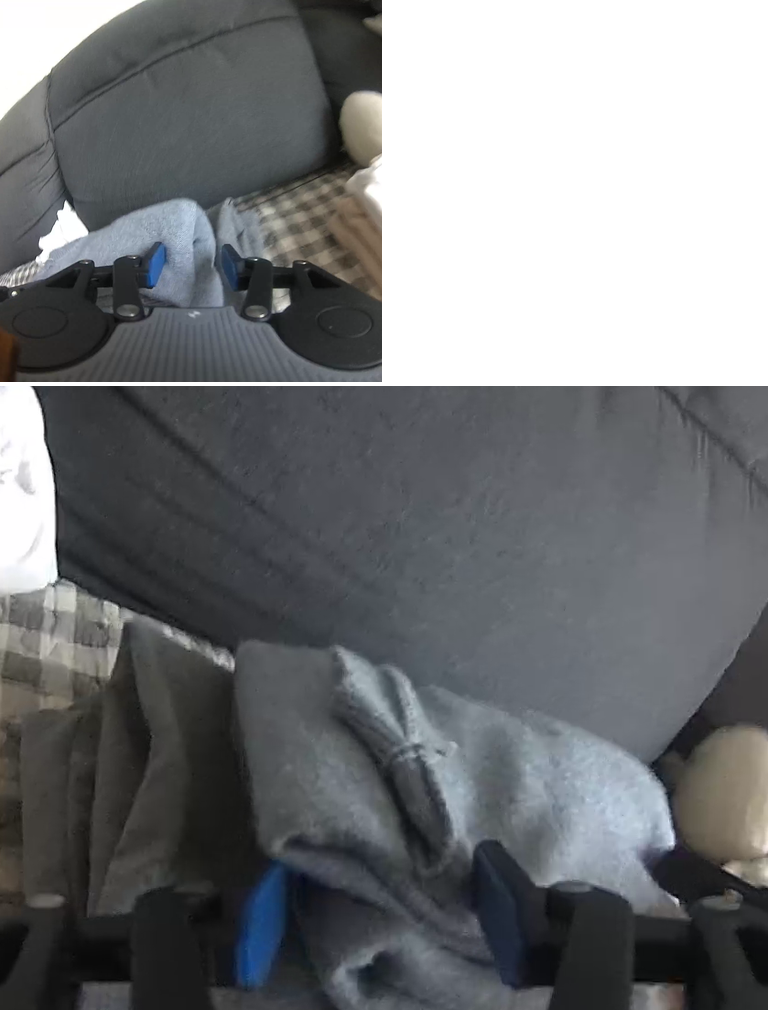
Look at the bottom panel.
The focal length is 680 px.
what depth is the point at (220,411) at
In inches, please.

12.0 inches.

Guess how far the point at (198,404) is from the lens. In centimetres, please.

30.1 centimetres.

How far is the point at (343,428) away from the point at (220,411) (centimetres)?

6.2 centimetres.

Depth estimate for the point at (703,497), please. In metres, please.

0.433 metres.

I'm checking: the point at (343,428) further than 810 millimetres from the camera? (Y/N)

N.

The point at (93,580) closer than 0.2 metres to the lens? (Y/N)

N.

